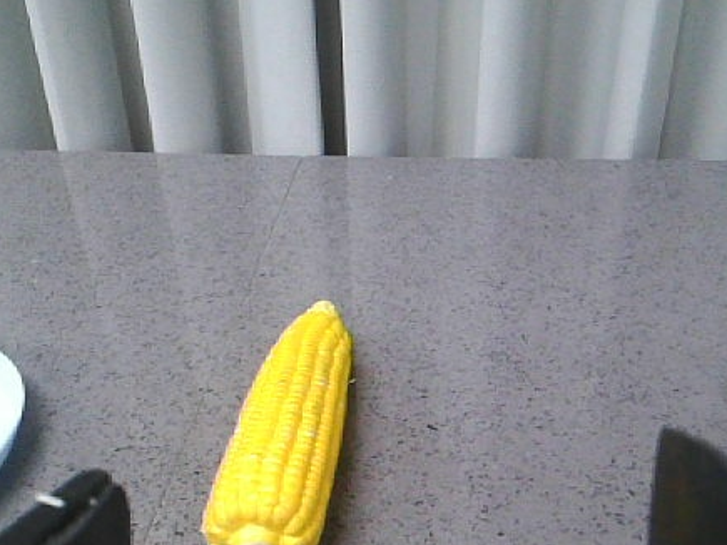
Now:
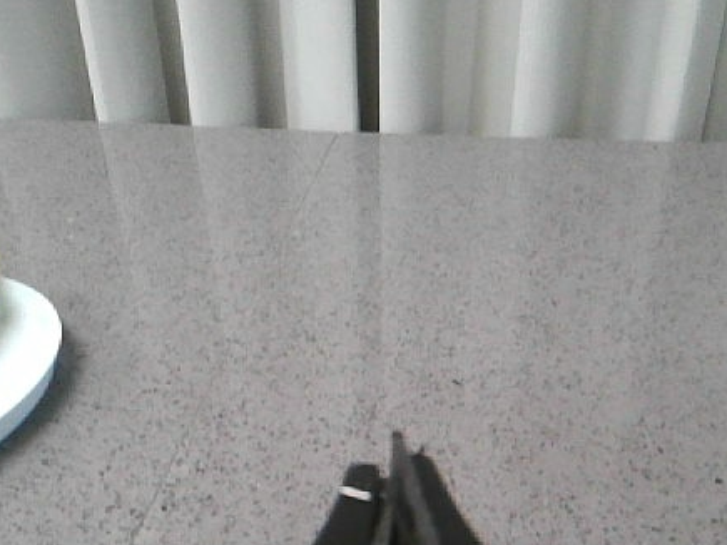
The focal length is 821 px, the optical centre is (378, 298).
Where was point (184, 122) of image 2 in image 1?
[147, 149]
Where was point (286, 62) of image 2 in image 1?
[248, 87]
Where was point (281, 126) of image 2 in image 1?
[246, 151]
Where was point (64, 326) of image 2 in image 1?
[29, 383]
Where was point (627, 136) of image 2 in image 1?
[588, 155]
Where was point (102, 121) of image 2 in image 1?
[62, 149]
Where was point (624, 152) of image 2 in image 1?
[586, 172]
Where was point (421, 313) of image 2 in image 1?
[394, 352]
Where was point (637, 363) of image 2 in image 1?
[606, 400]
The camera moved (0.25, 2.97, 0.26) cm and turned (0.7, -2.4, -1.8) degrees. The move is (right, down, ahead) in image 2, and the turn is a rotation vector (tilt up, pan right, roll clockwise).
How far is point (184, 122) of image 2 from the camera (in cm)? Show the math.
Match in image 1: (147, 149)
Lens distortion: small
Without the rotation = (147, 149) rotated by (-0.7, 2.4, 1.8) degrees = (189, 154)
Parallax in y = 154 - 122 = 32 px
Pixels from centre = 154 - 298 = -144 px
Depth = (focal length · move down - pixels from centre · move ahead) / parallax = (821 · 2.97 - (-144) · 0.26) / 32 = (2438.37 - (-37.44)) / 32 = 2475.81 / 32 = 77.4 cm
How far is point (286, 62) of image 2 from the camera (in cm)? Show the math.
Match in image 1: (248, 87)
Lens distortion: small
Without the rotation = (248, 87) rotated by (-0.7, 2.4, 1.8) degrees = (290, 95)
Parallax in y = 95 - 62 = 33 px
Pixels from centre = 95 - 298 = -203 px
Depth = (focal length · move down - pixels from centre · move ahead) / parallax = (821 · 2.97 - (-203) · 0.26) / 33 = (2438.37 - (-52.78)) / 33 = 2491.15 / 33 = 75.5 cm
